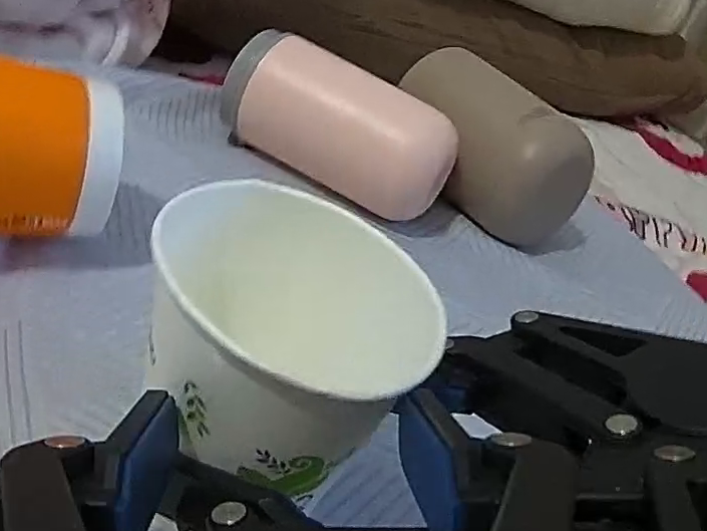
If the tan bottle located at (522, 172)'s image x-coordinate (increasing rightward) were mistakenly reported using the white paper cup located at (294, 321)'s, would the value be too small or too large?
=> Too small
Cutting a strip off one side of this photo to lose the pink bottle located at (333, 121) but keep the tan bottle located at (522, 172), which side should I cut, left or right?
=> Left
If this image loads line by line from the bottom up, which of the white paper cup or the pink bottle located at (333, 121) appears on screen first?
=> The white paper cup
